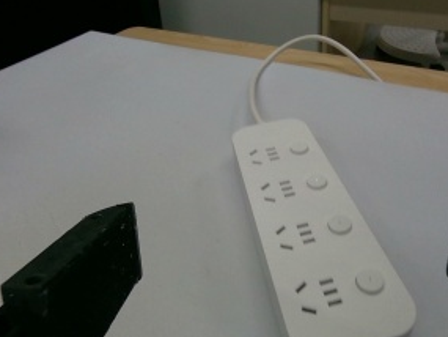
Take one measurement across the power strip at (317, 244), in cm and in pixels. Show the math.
True size: about 6.5 cm
Edges: (264, 259), (370, 230)
Size in pixels = sqrt((370 - 264)^2 + (259 - 230)^2) = 110 px
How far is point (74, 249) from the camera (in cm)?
6.8
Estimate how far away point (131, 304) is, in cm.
21.3
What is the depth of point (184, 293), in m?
0.22
